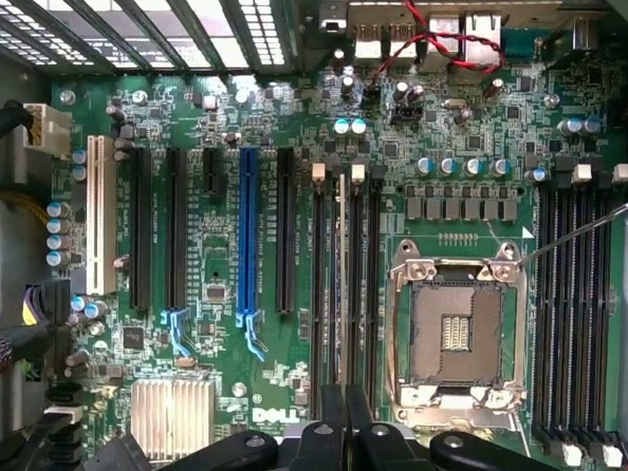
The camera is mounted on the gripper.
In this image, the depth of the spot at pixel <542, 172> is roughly 22.2 centimeters.
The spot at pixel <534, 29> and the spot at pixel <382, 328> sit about 17.7 centimeters from each other.
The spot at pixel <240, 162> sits 22.8 centimeters from the camera.
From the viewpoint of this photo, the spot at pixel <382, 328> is 23.2 centimeters away.
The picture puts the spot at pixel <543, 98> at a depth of 22.9 centimeters.
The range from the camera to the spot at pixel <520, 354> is 23.0 centimeters.
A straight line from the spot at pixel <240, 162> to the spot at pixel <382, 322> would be 11.8 centimeters long.
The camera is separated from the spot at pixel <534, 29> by 21.6 centimeters.
